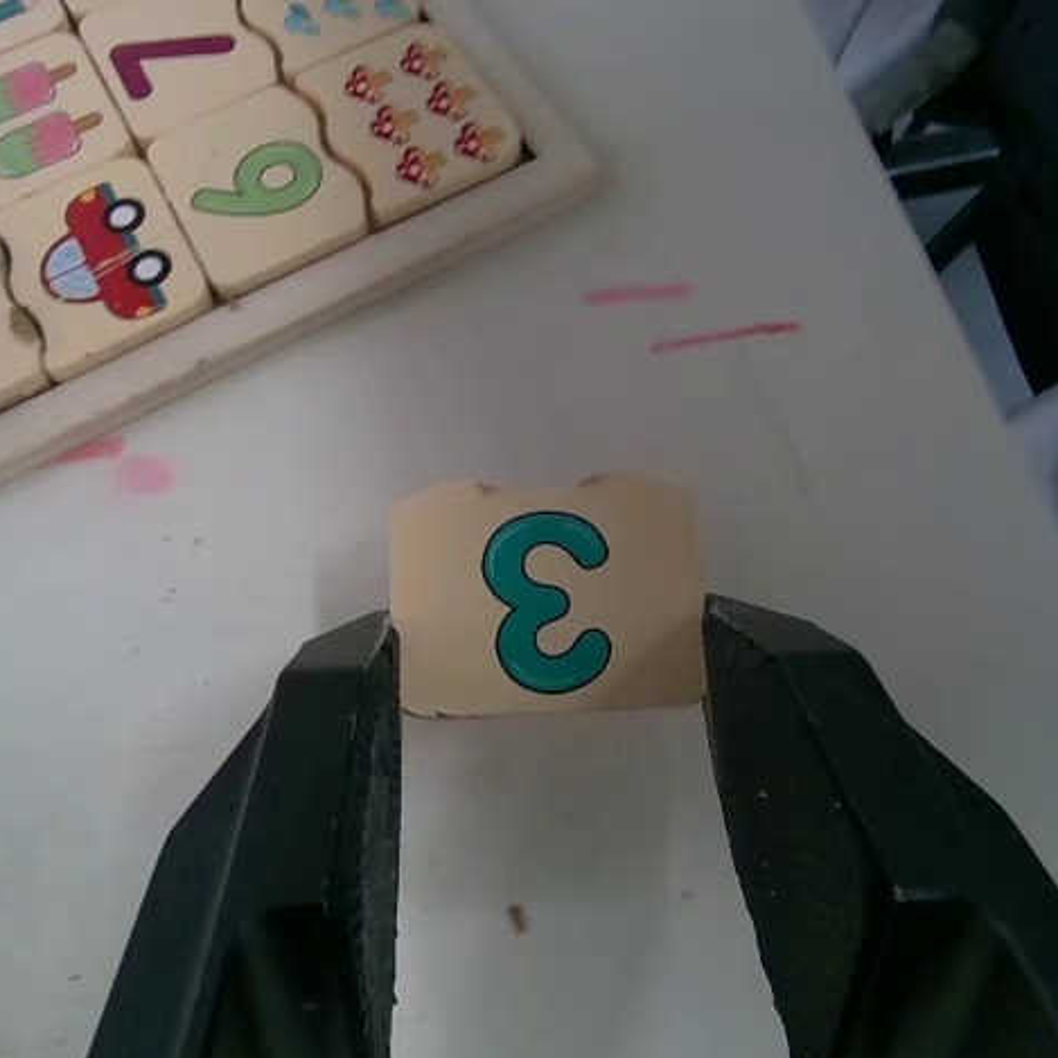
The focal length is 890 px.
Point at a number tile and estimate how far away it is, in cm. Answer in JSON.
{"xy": [262, 197], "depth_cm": 14.2}
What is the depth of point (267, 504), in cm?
12.5
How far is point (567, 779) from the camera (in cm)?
10.9
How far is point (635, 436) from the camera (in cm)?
12.6
